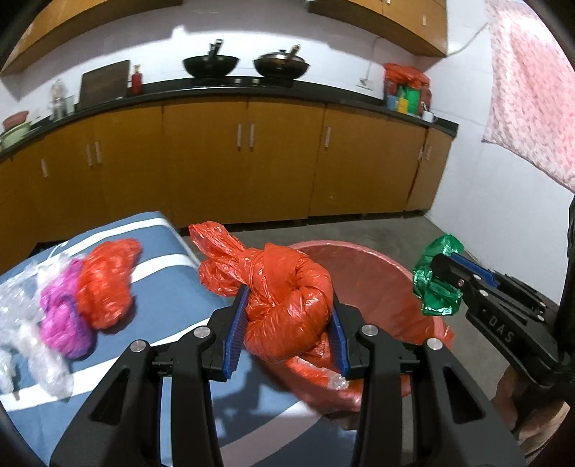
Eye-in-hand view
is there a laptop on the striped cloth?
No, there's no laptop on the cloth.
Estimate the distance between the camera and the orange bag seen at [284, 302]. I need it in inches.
3.8
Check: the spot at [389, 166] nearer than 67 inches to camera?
Yes.
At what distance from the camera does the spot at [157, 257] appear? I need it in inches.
11.4
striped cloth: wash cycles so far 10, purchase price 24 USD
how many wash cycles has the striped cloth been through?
10 wash cycles
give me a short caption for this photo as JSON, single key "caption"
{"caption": "Grippers handling crumpled plastic bags in a kitchen"}
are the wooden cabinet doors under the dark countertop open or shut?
Shut
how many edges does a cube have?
12 edges
